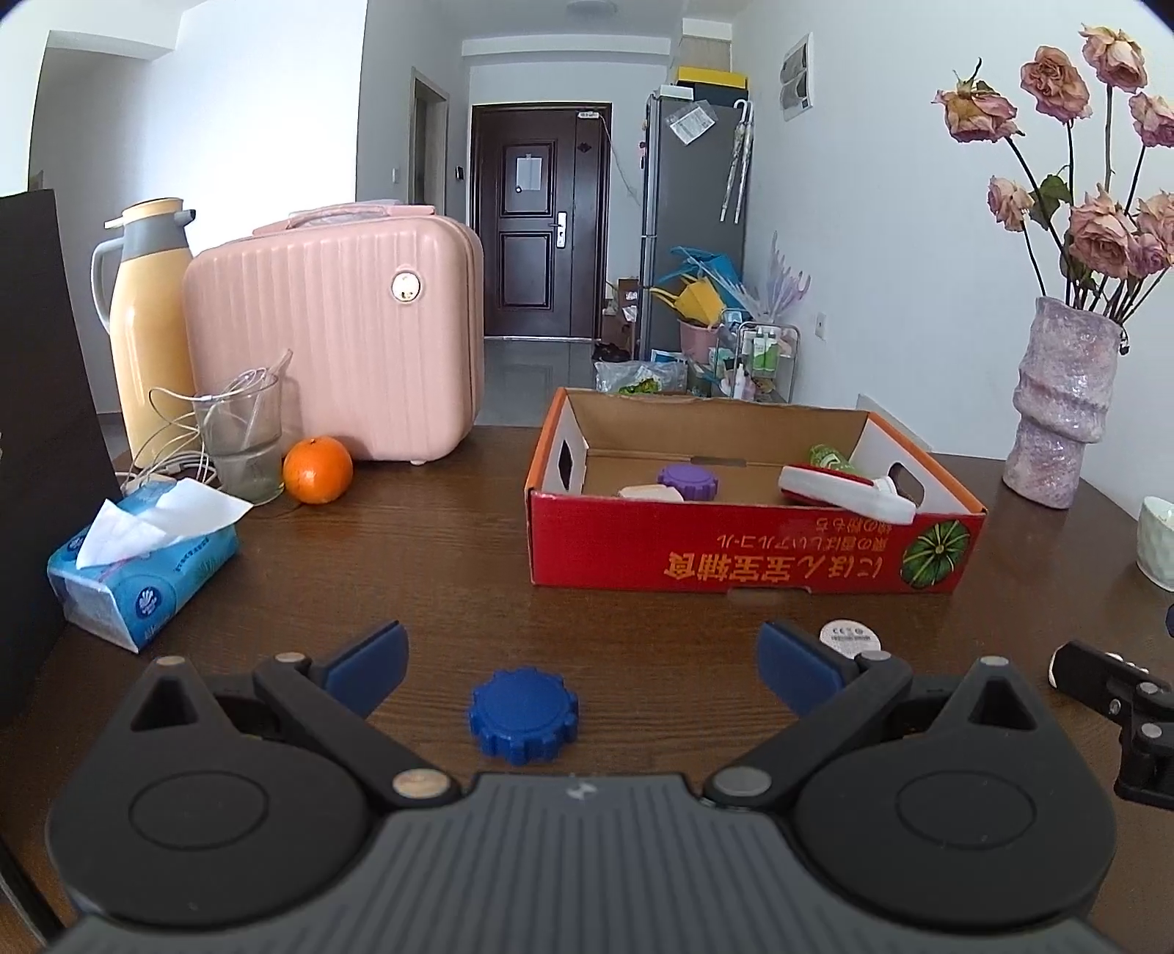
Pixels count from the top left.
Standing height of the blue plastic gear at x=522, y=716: 17 mm
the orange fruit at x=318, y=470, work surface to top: 53 mm
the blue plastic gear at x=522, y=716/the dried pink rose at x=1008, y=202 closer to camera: the blue plastic gear
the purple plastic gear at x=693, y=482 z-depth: 467 mm
